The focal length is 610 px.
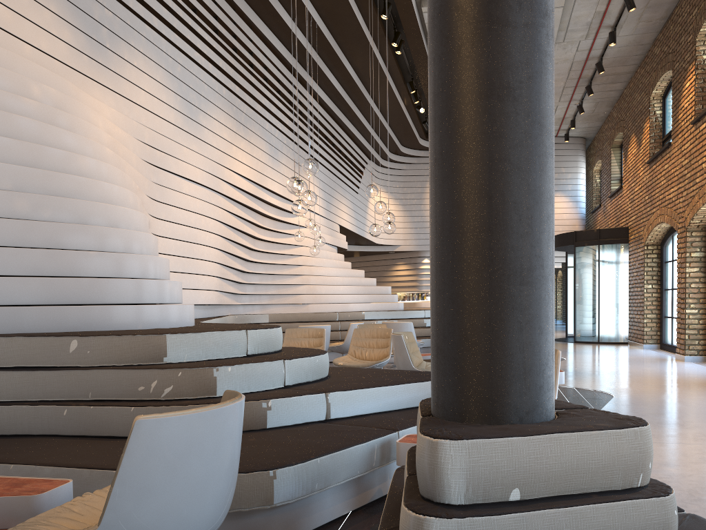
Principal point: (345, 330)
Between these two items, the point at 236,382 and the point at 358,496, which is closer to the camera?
the point at 358,496

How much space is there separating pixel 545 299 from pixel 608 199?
1689 cm

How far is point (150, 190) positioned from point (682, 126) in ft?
29.4

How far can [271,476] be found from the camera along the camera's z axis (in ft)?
8.41

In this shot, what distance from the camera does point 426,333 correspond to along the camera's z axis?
12361mm

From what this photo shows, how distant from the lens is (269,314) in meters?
11.2

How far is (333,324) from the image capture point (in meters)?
11.6

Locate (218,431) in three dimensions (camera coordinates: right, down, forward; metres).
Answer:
(-0.39, 0.30, 1.84)

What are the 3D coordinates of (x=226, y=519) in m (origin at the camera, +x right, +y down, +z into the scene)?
(-0.51, 0.80, 2.58)

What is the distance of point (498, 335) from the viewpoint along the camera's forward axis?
1713mm

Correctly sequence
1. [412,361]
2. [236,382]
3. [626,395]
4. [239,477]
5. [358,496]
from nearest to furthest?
[239,477] < [358,496] < [236,382] < [412,361] < [626,395]

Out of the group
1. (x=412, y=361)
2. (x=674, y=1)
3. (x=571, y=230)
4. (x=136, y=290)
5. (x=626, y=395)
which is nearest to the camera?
(x=136, y=290)

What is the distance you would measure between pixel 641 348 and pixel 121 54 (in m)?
11.7

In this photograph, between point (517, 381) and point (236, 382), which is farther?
point (236, 382)

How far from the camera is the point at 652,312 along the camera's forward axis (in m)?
12.9

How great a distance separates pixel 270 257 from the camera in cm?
1076

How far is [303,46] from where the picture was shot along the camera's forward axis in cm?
1026

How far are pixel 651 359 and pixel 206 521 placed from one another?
420 inches

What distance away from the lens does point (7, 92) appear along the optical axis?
4074 millimetres

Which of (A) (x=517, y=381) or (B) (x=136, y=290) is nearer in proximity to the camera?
(A) (x=517, y=381)

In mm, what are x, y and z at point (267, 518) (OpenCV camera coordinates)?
(-341, 813, 2633)

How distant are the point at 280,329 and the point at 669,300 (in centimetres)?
1084

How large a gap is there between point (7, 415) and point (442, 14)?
2900 millimetres
